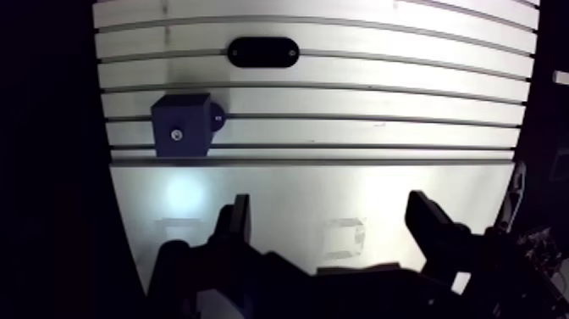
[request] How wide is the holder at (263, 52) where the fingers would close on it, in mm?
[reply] 45 millimetres
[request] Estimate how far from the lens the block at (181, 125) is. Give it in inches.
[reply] 17.0 inches
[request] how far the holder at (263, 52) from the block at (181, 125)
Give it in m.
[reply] 0.158 metres
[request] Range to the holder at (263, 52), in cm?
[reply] 45.2 centimetres
